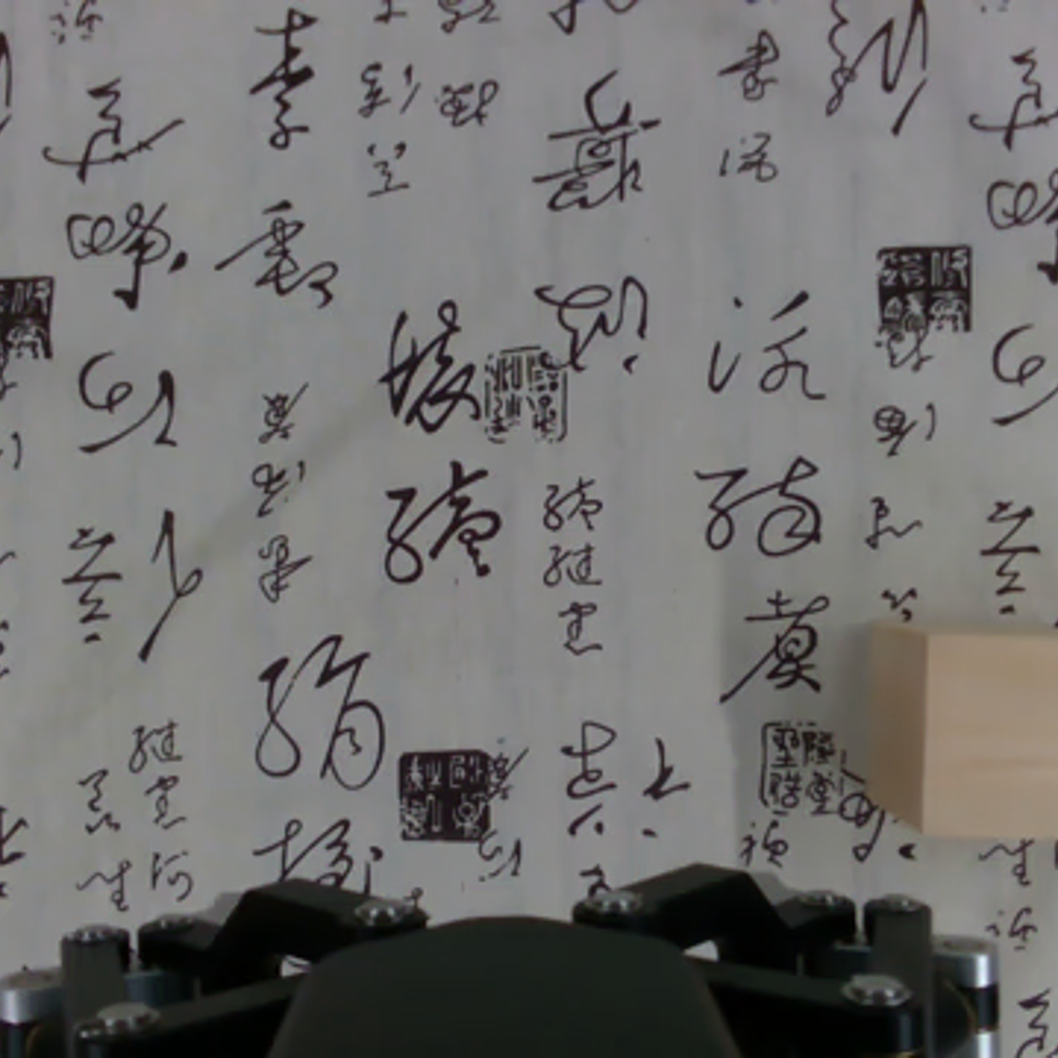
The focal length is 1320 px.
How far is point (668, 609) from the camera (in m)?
0.440
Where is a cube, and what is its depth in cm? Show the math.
Position in the image: (1003, 700)
Opposite edges: (998, 834), (1003, 623)
Size in pixels = √((1003 − 998)² + (834 − 623)²) = 211 px
Physical size ≈ 6.1 cm
Distance = focal length × physical size ÷ size in pixels = 1320 × 6.1 ÷ 211 = 38.2 cm
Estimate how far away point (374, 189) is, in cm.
43.5
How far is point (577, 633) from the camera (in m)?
0.439
